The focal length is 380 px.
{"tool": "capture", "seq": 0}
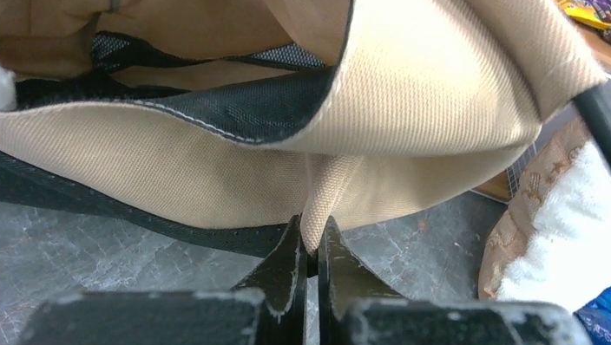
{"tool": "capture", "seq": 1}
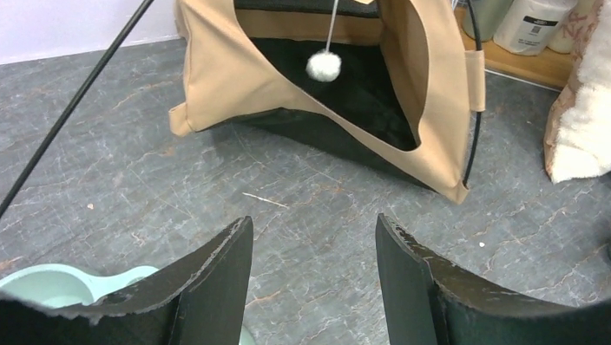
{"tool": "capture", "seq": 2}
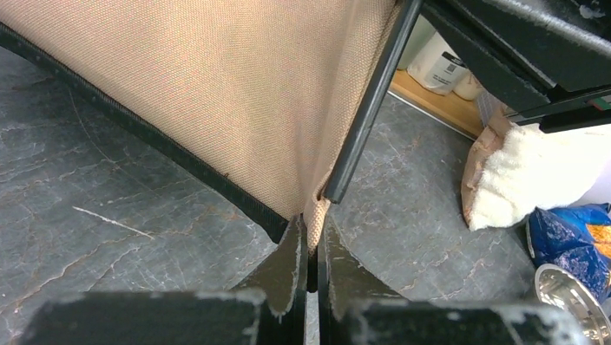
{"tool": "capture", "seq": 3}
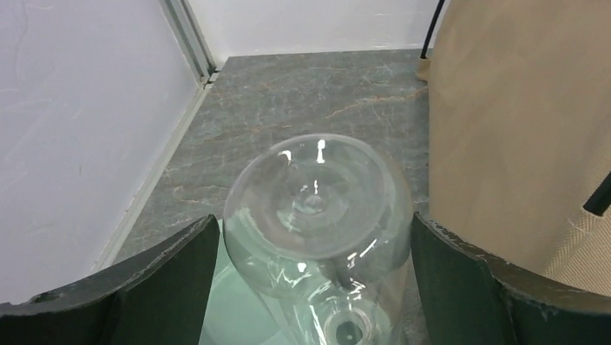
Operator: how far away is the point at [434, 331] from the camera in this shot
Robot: About 4.6 in.
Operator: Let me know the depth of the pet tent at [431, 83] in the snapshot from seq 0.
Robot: About 3.5 in.
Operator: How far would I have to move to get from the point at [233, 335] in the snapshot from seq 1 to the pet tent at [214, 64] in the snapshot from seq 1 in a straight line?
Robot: About 12.5 in.
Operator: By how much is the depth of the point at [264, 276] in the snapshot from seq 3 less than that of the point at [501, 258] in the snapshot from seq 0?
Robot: 11.4 in.
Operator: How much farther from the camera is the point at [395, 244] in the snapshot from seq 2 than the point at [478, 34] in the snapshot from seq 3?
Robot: 5.4 in.
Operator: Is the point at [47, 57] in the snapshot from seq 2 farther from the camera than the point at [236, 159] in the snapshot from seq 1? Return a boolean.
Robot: False
